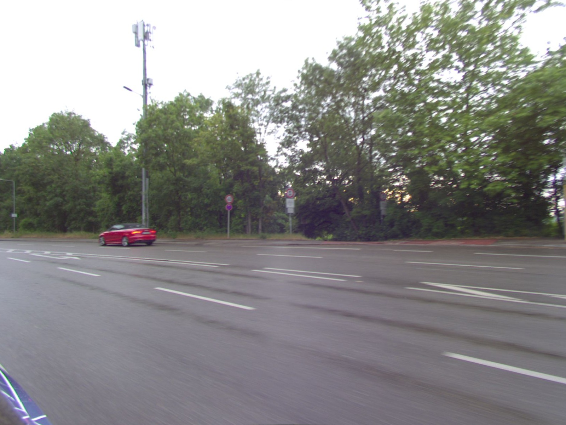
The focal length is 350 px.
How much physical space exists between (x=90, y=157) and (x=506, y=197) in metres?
48.6

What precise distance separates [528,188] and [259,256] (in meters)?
14.1

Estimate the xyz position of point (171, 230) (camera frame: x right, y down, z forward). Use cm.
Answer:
(-921, 144, 2925)

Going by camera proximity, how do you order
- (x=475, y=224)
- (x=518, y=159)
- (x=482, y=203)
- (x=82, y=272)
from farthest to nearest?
(x=475, y=224) → (x=482, y=203) → (x=518, y=159) → (x=82, y=272)

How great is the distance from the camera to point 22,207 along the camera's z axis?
169ft

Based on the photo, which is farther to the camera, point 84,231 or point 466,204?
point 84,231

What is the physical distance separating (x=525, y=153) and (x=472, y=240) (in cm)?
461

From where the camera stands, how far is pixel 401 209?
22484 millimetres

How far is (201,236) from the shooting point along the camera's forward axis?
2511 cm

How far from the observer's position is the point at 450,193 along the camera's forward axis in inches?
764

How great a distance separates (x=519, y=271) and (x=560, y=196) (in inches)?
498

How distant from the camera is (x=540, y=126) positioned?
15.7m

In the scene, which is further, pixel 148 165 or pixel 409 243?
pixel 148 165

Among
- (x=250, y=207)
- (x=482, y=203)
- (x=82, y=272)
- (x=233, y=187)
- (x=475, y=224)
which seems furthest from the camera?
(x=233, y=187)

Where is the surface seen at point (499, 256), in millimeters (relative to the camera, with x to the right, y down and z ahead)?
(6973, 1390, 11213)

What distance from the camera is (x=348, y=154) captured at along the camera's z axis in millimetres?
22241

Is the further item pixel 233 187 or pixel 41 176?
pixel 41 176

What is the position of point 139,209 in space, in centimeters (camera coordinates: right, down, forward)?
(-1265, -25, 3131)

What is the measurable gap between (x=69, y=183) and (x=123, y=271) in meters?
32.9

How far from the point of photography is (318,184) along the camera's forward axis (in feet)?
107

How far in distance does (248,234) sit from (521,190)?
53.7 ft

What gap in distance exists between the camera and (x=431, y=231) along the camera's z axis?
20.4 metres

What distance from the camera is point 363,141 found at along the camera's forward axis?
22048 millimetres
